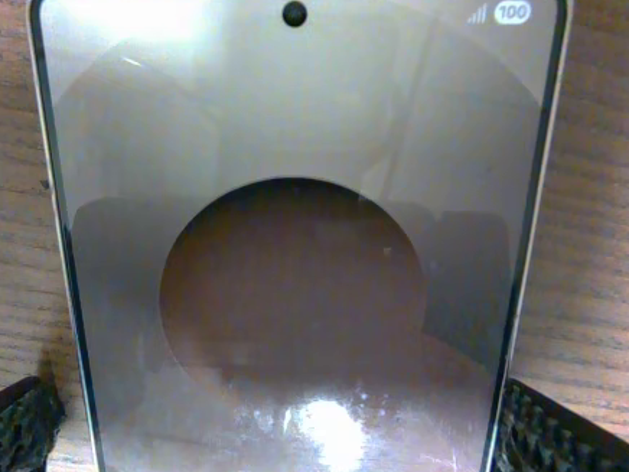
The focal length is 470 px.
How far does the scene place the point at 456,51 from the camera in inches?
3.01

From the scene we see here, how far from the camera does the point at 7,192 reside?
3.08 inches

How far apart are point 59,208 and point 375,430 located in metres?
0.074

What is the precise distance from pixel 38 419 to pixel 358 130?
8.4 centimetres

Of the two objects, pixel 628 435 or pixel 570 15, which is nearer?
pixel 570 15

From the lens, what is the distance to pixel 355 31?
7.3cm

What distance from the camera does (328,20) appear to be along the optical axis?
0.238 feet

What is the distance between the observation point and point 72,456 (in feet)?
0.316

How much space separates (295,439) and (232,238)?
0.044 metres

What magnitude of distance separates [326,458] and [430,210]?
5.5cm

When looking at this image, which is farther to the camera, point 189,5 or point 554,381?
point 554,381

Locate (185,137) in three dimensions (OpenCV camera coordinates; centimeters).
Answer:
(-2.1, -1.6, 7.6)

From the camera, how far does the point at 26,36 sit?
7.1 centimetres

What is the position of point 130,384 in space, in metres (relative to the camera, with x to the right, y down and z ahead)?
(-0.036, 0.029, 0.089)

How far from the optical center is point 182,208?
0.080m

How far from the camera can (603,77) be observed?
8.3 cm

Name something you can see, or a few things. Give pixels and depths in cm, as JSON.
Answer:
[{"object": "phone", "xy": [297, 197], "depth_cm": 8.1}]
